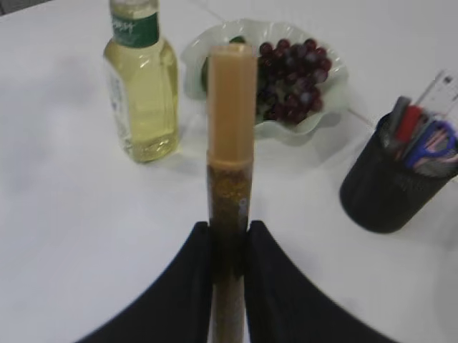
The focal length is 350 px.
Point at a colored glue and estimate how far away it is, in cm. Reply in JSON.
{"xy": [230, 179], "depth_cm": 10.4}
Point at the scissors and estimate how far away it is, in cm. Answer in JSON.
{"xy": [433, 143], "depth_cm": 33.6}
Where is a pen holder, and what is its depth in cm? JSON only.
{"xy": [390, 194], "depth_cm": 33.5}
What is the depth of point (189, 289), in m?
0.077
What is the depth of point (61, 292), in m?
0.316
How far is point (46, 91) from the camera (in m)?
0.477
